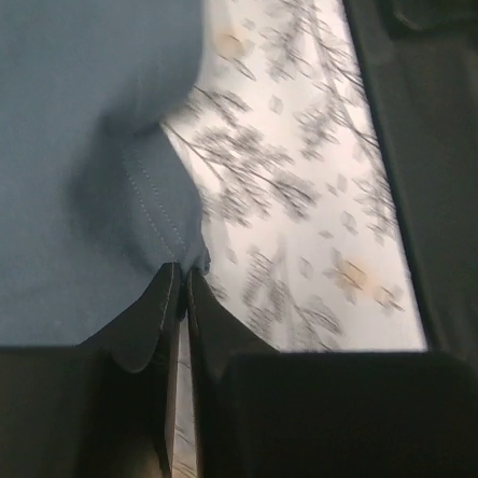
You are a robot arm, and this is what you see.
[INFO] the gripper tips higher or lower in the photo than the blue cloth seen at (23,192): Lower
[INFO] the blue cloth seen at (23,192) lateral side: Left
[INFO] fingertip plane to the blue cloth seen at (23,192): 2.6 centimeters
